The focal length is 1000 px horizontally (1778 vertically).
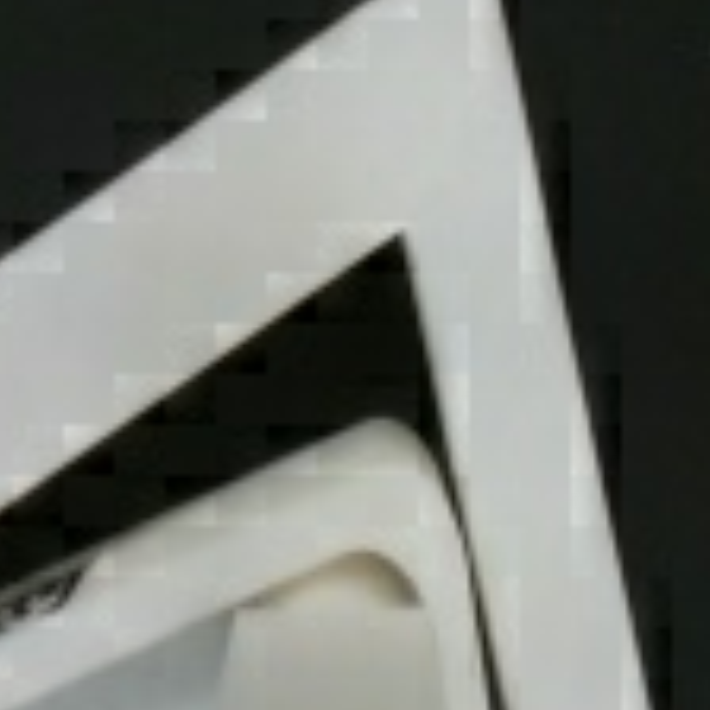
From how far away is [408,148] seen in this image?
0.154 meters

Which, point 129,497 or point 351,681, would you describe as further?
point 129,497

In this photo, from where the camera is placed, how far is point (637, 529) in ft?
0.609

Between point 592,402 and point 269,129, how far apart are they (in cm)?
6.9

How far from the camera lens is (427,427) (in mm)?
182

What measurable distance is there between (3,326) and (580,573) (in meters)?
0.092

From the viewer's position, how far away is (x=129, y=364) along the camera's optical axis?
15.5 centimetres

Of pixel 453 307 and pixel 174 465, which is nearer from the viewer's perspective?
pixel 453 307

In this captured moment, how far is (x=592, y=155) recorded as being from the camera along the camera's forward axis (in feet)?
0.594

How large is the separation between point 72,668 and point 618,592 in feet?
0.288

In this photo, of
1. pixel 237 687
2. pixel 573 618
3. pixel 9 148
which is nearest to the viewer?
pixel 237 687

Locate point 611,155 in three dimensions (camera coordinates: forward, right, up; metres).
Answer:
(0.181, 0.046, 0.020)

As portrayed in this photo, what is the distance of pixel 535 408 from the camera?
157 mm

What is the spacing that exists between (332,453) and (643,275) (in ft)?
0.199

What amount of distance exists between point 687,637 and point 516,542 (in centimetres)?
4.8

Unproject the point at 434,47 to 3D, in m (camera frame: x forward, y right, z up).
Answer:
(0.153, 0.012, 0.026)

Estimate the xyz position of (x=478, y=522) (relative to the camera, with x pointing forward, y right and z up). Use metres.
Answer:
(0.157, 0.019, -0.015)

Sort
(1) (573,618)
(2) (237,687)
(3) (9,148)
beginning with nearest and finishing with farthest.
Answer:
(2) (237,687) < (1) (573,618) < (3) (9,148)

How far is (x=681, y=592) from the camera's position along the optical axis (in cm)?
18.6

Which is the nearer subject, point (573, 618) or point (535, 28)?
point (573, 618)

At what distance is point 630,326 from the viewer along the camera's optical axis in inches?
7.21

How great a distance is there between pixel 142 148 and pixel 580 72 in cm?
7.9

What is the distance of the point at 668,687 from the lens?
0.187m
